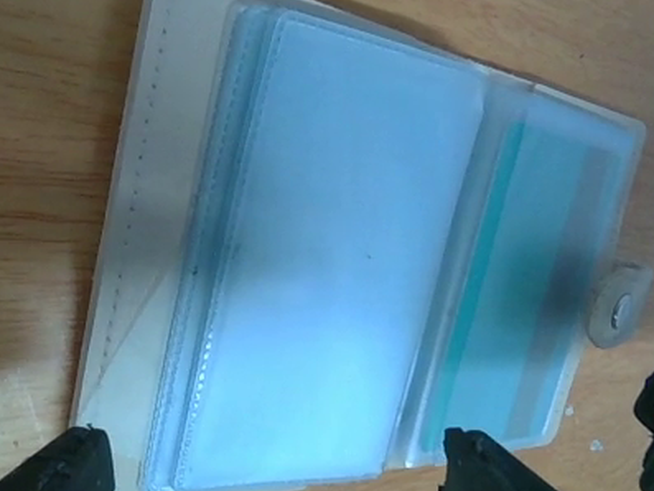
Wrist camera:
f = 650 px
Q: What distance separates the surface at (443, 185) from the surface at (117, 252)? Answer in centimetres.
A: Around 7.2 centimetres
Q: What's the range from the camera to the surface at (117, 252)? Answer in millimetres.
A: Around 109 millimetres
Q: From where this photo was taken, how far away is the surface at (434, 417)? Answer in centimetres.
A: Around 16.5 centimetres
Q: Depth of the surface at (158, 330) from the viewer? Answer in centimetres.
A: Around 11.6 centimetres
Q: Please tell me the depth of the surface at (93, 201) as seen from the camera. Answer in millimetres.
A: Around 108 millimetres
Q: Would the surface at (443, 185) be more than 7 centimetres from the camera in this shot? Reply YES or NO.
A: YES
